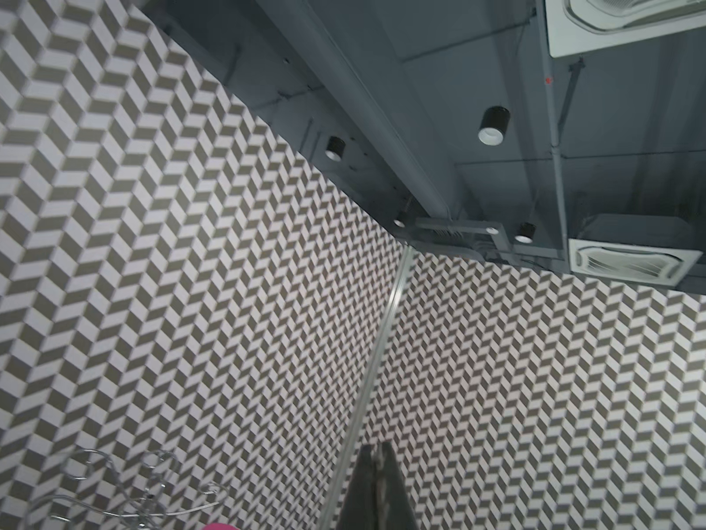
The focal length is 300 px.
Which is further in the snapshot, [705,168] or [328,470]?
[705,168]

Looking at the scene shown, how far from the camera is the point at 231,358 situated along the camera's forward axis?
573 millimetres

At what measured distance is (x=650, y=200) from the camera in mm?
2186

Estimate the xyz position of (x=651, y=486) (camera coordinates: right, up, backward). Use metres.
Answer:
(0.554, -0.384, -0.505)

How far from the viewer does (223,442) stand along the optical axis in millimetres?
583

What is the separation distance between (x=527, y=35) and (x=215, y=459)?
2.064 metres

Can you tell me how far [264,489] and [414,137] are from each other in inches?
85.01

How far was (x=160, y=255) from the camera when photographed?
46.6 centimetres

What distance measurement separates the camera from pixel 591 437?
57.5cm

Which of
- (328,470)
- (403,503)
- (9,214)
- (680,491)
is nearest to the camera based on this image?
(403,503)

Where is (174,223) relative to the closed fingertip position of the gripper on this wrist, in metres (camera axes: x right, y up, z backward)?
(-0.281, 0.115, -0.382)

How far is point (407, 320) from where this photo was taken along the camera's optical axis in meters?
0.881

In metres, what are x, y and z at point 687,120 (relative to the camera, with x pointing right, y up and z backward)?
(1.850, 0.758, -1.632)

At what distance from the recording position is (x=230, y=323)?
56.4cm

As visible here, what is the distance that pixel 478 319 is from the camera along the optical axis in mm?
767

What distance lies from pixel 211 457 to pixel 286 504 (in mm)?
290

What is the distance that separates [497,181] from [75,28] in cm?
266.9

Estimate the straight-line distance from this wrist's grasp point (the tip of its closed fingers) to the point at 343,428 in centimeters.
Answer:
85.3

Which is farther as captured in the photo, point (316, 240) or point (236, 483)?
point (316, 240)

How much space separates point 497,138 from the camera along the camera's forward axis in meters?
1.478

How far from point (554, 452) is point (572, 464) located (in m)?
0.036

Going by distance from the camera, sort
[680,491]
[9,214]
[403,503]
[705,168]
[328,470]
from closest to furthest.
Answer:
[403,503], [9,214], [680,491], [328,470], [705,168]

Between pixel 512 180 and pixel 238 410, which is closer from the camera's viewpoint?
pixel 238 410

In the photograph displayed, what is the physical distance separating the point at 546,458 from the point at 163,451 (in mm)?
758

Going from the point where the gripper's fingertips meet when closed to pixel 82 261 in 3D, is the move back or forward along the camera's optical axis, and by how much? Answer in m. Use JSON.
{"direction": "forward", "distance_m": 0.311}

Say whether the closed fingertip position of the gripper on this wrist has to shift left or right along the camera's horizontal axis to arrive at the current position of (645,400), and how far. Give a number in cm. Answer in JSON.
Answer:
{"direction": "right", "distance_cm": 57.2}

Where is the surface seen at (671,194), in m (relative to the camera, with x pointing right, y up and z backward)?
(2.267, 0.482, -2.074)
